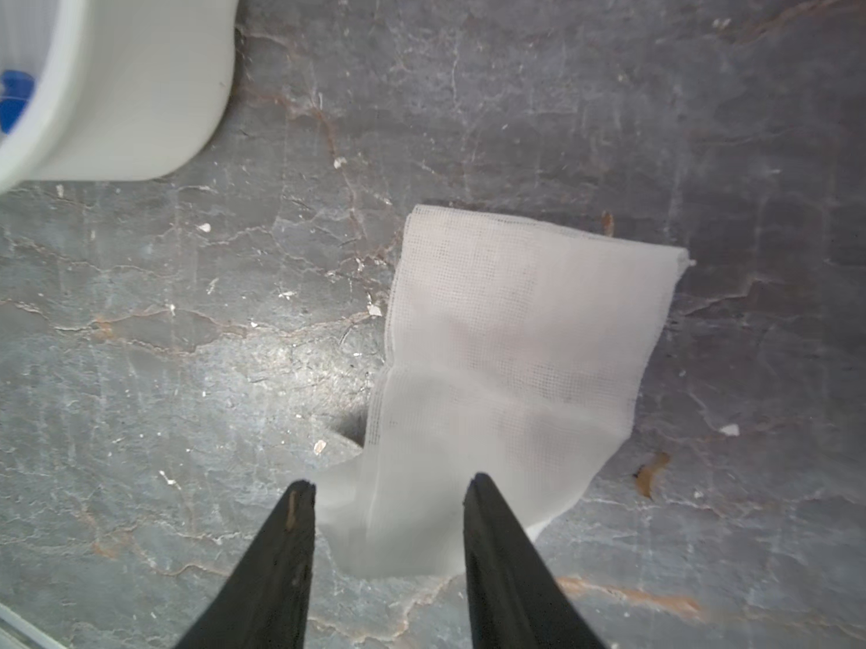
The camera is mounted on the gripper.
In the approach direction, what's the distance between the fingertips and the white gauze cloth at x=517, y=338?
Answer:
44mm along the approach axis.
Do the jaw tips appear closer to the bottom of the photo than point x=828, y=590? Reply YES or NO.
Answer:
NO.
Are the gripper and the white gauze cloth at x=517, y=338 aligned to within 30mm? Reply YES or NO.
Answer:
NO
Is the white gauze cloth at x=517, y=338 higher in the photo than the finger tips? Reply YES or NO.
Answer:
YES.
